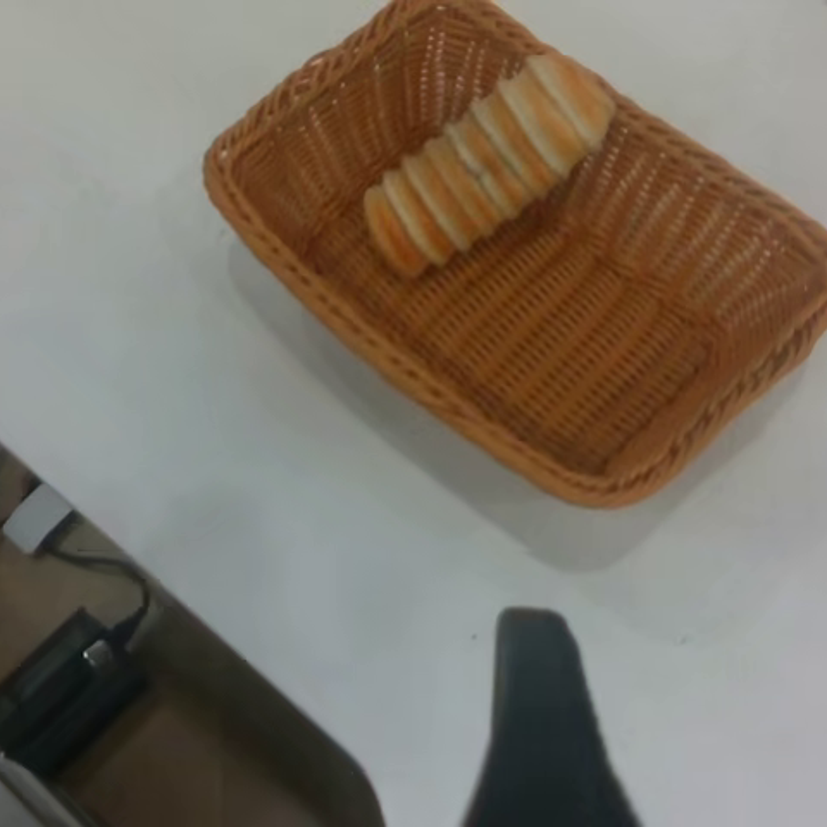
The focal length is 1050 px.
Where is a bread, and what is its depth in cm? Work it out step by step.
Location: (516, 145)
Edges: (381, 252), (595, 79)
Apparent size = √((595 - 381)² + (252 - 79)²) = 275 px
Physical size ≈ 14.1 cm
Depth = focal length × physical size / apparent size = 1050 × 14.1 / 275 = 53.8 cm
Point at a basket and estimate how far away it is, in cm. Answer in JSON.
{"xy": [591, 343], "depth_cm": 58.0}
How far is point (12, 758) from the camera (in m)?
1.319
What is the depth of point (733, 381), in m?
0.479
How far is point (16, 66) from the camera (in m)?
0.699
